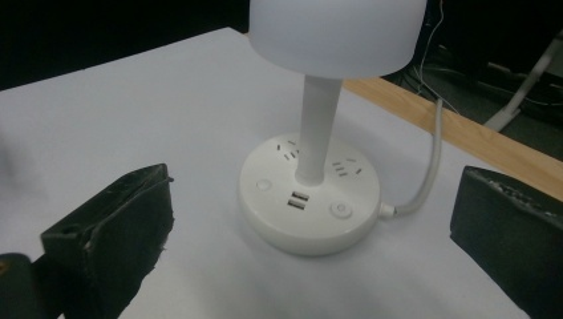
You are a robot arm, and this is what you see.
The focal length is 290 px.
<question>For this image, determine the depth of the stem. I need it in m.</question>
<answer>0.187 m</answer>
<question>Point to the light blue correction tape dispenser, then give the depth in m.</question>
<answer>I don't see the light blue correction tape dispenser anywhere in the frame.</answer>
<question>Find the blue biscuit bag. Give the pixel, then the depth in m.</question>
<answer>I can't spot any blue biscuit bag.</answer>
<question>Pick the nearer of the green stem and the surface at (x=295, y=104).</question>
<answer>This image doesn't seem to have a green stem in it.</answer>
